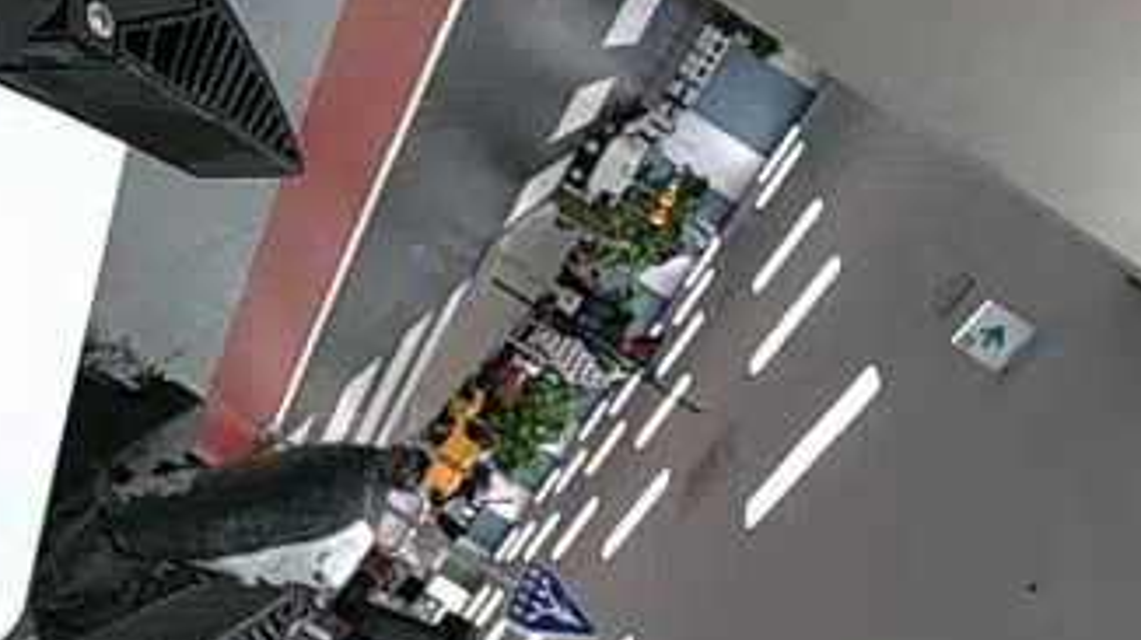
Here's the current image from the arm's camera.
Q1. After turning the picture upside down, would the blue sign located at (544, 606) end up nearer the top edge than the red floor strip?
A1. Yes

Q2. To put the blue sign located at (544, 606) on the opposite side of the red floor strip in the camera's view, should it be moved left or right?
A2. Left

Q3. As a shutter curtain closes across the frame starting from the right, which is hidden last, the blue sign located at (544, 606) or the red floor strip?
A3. The red floor strip

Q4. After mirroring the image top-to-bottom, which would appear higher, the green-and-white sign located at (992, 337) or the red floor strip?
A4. The green-and-white sign

